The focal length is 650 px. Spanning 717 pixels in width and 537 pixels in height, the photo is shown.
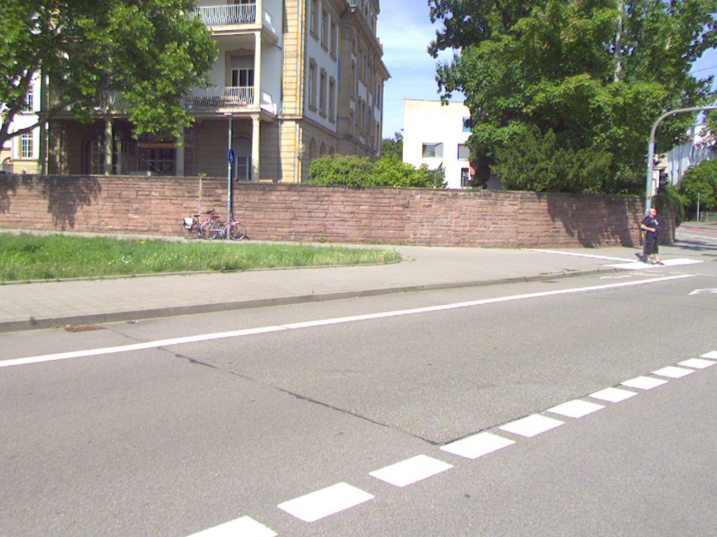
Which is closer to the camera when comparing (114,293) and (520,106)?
(114,293)

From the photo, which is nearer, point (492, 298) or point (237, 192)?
point (492, 298)

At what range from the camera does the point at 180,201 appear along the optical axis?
24758 millimetres

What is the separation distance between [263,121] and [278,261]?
2340cm

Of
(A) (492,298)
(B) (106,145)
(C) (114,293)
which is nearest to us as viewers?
(C) (114,293)

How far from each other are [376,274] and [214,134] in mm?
25464

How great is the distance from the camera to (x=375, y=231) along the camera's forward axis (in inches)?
1010

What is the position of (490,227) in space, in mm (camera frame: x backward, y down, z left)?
(-27259, -1619, -5292)

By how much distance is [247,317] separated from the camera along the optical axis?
375 inches

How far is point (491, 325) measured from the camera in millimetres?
9433

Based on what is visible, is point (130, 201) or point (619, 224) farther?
point (619, 224)

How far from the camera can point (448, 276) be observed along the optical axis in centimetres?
1522

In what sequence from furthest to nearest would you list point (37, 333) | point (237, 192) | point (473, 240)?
point (473, 240), point (237, 192), point (37, 333)

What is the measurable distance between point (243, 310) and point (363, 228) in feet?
51.6

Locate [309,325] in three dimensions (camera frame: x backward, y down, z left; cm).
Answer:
(-898, 74, 68)

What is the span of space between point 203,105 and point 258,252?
23623mm

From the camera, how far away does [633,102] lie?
27.3 meters

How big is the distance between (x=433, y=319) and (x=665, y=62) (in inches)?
1033

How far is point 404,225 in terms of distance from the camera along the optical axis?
2590 centimetres

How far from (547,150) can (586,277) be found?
11329 millimetres

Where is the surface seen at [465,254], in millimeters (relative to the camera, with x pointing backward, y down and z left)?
(-21798, -457, -3406)

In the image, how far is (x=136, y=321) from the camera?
29.0 feet

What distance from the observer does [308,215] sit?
2508 cm
